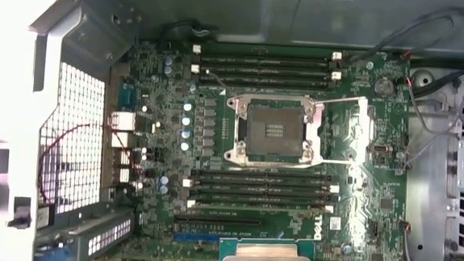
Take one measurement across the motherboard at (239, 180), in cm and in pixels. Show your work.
Actual size ≈ 29.2 cm
Opposite edges: (128, 180), (405, 181)
Size in pixels = √((405 − 128)² + (181 − 180)²) = 277 px
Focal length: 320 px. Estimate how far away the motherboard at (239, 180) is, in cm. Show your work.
Distance = focal length × actual size / size in pixels = 320 × 29.2 / 277 = 33.7 cm
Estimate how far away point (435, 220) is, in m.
0.35
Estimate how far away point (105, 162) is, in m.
0.30
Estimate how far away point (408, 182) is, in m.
0.35
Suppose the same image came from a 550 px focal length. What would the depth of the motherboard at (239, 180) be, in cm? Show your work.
Distance = focal length × actual size / size in pixels = 550 × 29.2 / 277 = 58.0 cm
